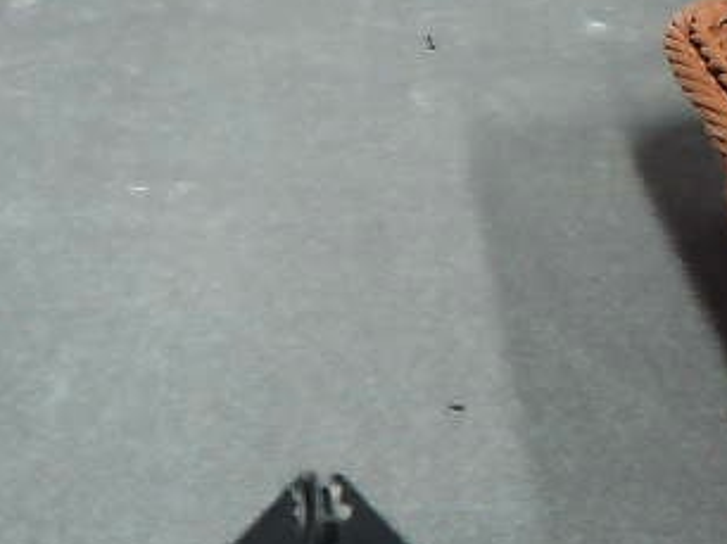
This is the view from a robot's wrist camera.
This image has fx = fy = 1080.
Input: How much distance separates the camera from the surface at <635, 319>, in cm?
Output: 33.2cm
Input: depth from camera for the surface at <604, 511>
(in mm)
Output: 270mm
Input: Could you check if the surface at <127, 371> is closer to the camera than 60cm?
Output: yes
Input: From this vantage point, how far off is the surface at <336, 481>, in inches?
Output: 10.9in
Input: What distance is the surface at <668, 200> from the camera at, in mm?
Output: 386mm
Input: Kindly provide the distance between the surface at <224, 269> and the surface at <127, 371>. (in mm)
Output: 58mm
